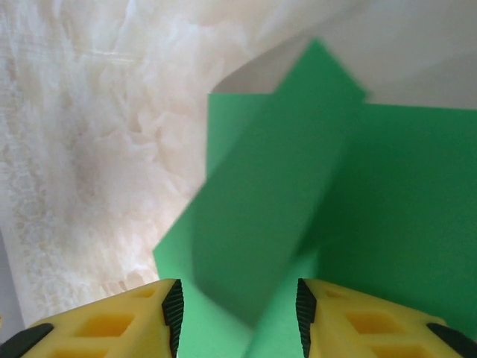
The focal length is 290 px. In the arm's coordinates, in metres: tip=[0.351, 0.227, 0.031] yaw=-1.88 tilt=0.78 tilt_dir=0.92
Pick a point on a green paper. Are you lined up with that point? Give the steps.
Green paper: at (258, 199)
Where the gripper would land if lowered straight down: (272, 272)
Offset right in the picture ≈ -0.007 m
Offset up in the picture ≈ 0.026 m
Picture right, in the arm's axes = (cos(yaw), sin(yaw)) = (cos(-1.88), sin(-1.88)) = (-0.304, -0.953)
Picture up, in the arm's axes = (-sin(yaw), cos(yaw)) = (0.953, -0.304)
Move = offset right · picture right + offset up · picture up = -0.007 · (-0.304, -0.953) + 0.026 · (0.953, -0.304) = (0.027, -0.001) m
Goal = tip + move = (0.351, 0.227) + (0.027, -0.001) = (0.378, 0.226) m
Length of the move = √(0.027² + (-0.001)²) = 0.027 m
Lined up (within 0.02 m)? 0.027 ≥ 0.02, so no
